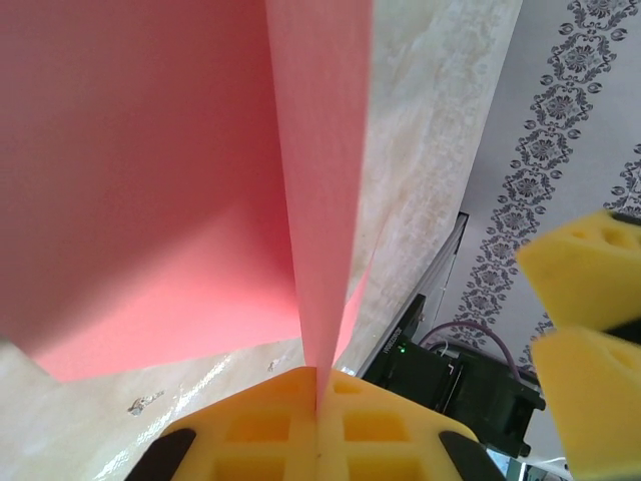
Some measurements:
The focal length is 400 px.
Question: Need to know the nearer one: the spot at pixel (x=479, y=417) or the spot at pixel (x=257, y=368).
Answer: the spot at pixel (x=257, y=368)

Question: Where along the depth axis is the spot at pixel (x=589, y=153), counting from the camera? Don't use digits.
Answer: fifty-three centimetres

Question: Work out how far the spot at pixel (x=589, y=153) is from the spot at pixel (x=406, y=84). Don't use digits.
Answer: forty-five centimetres

Question: how far away is the spot at pixel (x=630, y=342) from the camera in this shot
Don't use digits.
Answer: fourteen centimetres

Question: Checking: how far is the spot at pixel (x=406, y=84) from my camera right now? Don't use digits.
Answer: twenty-one centimetres

Question: Measure the straight-line distance from the spot at pixel (x=630, y=342) to the spot at pixel (x=40, y=243). Don't use digits.
Answer: eighteen centimetres

